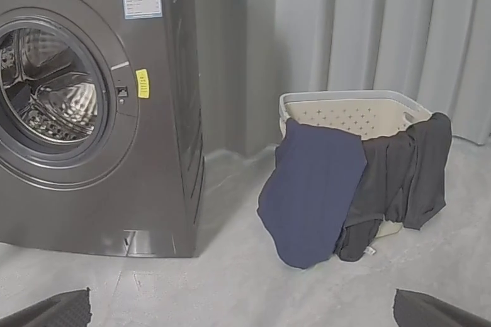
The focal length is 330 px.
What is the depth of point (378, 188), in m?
0.703
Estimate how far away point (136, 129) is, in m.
0.636
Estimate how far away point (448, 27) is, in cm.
107.1
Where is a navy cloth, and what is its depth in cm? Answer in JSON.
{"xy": [306, 195], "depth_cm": 69.5}
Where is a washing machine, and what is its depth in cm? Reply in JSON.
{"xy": [50, 78], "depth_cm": 90.4}
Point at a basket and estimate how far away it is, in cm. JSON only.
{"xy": [369, 115], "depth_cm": 94.1}
